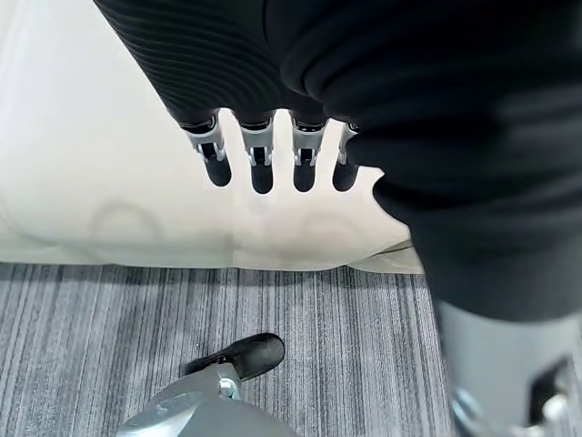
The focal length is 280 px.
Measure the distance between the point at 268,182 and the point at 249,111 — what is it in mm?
97

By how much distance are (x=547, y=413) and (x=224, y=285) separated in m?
0.614

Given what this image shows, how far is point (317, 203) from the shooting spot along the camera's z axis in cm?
36.0

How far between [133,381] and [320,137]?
0.644m

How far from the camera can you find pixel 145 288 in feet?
2.042

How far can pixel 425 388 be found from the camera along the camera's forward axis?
0.641 metres

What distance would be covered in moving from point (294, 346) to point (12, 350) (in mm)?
565

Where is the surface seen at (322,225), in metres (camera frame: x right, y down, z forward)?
(0.033, -0.013, 0.373)

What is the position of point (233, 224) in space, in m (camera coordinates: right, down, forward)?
(-0.082, -0.013, 0.365)

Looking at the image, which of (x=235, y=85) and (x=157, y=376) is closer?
(x=235, y=85)

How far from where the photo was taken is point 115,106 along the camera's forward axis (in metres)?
0.307

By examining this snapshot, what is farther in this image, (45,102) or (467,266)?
(45,102)

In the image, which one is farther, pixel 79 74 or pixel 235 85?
pixel 79 74

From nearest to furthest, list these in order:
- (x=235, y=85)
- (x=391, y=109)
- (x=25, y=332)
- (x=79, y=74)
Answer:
(x=391, y=109) → (x=235, y=85) → (x=79, y=74) → (x=25, y=332)

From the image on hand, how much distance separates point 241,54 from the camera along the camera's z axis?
0.069 meters

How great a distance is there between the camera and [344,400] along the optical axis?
61.0 centimetres

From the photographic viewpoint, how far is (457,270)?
0.068 m

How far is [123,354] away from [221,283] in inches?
9.27

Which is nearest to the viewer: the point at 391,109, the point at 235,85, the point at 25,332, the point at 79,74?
the point at 391,109

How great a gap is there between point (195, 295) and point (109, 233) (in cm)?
30.6

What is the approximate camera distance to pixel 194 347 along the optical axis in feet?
1.973

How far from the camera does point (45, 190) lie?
1.071 ft

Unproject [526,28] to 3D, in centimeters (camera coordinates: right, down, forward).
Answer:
(3.2, -2.8, 3.9)
